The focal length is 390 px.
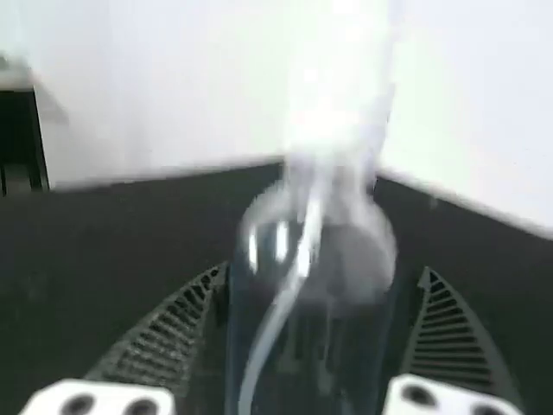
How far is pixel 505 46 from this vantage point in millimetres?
339

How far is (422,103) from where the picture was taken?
41.2cm

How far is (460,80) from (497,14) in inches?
2.41

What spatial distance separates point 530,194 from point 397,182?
10.9cm

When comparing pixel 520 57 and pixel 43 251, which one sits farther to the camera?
pixel 520 57

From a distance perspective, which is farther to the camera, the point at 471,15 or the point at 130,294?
the point at 471,15

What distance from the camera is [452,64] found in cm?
37.9

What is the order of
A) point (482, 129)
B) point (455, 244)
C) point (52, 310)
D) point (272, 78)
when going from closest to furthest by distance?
point (52, 310) < point (455, 244) < point (482, 129) < point (272, 78)

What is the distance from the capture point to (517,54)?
1.089ft

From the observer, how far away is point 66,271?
23.1cm

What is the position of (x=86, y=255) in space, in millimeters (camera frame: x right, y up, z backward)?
(-115, -32, -247)

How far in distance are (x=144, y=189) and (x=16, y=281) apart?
13.3 centimetres

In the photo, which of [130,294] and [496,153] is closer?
[130,294]

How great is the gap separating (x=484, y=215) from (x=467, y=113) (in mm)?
109

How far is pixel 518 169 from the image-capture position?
1.132 feet

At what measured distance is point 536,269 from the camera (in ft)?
0.825

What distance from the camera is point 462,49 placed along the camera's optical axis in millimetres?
369

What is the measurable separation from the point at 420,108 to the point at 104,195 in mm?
321

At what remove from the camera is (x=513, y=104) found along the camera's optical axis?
13.40 inches

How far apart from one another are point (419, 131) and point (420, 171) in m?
0.042

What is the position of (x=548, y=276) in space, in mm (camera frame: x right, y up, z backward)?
(173, -45, -245)

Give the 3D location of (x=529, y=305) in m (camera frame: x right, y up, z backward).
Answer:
(0.144, -0.057, -0.219)

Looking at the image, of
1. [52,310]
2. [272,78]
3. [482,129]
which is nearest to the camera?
[52,310]
